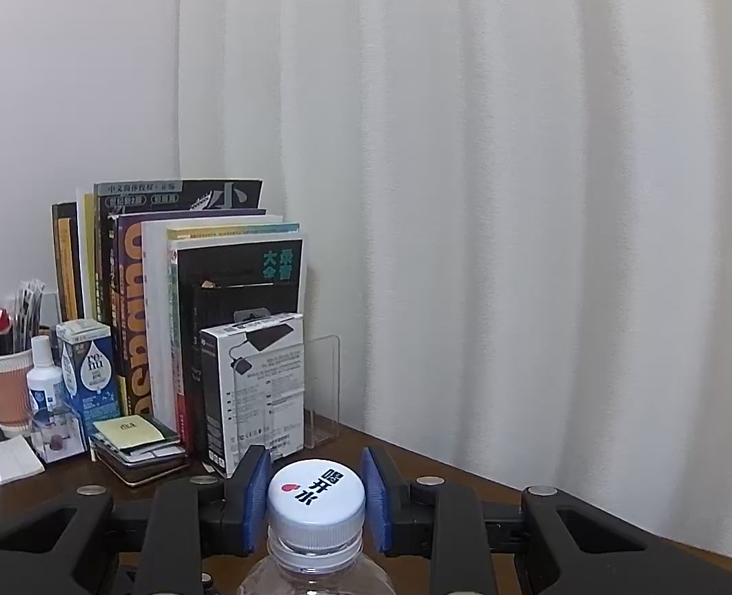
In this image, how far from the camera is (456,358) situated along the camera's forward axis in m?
0.544

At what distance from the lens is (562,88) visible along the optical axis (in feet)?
1.419

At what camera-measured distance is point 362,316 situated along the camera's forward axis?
0.603 metres

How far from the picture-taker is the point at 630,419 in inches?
16.78

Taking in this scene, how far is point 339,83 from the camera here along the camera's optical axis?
0.580 meters

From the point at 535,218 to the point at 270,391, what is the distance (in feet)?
1.003

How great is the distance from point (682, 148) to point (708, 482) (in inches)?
11.86

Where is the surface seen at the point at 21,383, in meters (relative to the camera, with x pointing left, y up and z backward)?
(0.403, -0.096, -0.499)

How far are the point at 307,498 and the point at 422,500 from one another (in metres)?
0.034

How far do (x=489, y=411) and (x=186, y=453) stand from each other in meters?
0.317

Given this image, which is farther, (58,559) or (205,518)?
(205,518)

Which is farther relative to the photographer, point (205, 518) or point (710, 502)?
point (710, 502)

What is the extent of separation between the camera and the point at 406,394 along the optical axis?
57.8 centimetres

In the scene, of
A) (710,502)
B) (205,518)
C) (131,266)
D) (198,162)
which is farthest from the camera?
(198,162)

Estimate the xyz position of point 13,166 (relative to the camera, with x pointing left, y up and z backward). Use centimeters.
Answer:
(53.1, 21.2, -63.3)

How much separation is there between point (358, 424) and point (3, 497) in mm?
420

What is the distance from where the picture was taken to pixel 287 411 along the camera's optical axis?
511 millimetres

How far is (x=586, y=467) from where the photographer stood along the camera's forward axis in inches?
18.13

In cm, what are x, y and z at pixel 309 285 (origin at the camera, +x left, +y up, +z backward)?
(6.9, 1.5, -63.6)

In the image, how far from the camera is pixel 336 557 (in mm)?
115

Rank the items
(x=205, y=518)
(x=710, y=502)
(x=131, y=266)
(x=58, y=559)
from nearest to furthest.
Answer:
1. (x=58, y=559)
2. (x=205, y=518)
3. (x=710, y=502)
4. (x=131, y=266)

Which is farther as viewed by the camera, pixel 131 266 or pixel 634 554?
pixel 131 266

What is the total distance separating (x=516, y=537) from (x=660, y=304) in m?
0.392
